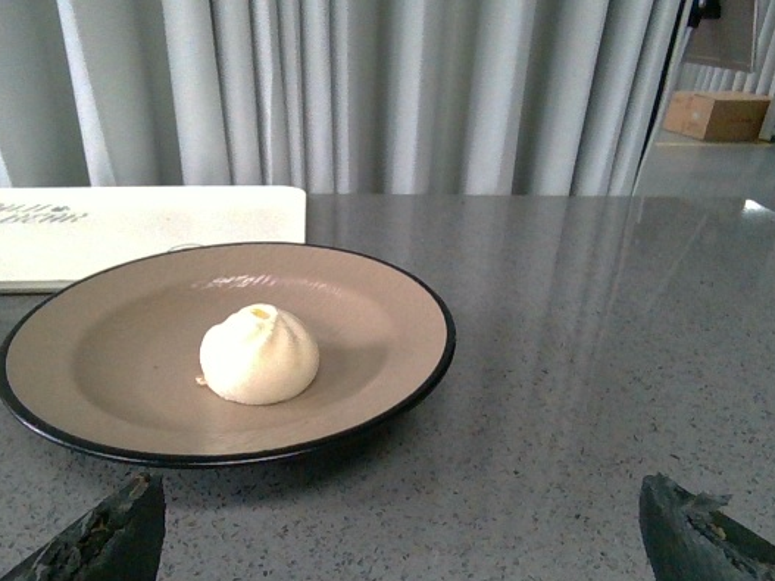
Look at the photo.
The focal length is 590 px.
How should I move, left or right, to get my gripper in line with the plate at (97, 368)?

From what I can see, left.

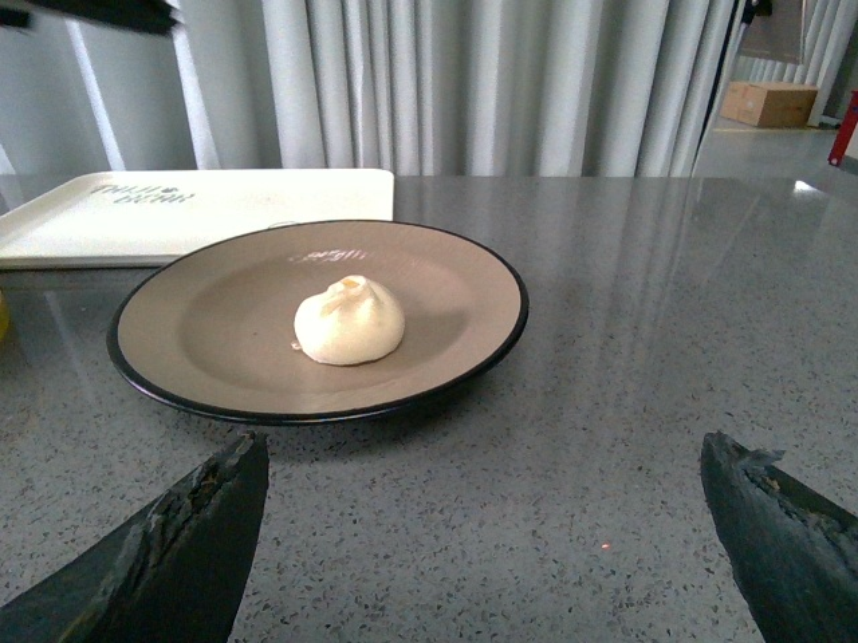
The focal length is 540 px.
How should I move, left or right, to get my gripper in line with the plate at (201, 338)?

From what I can see, left.

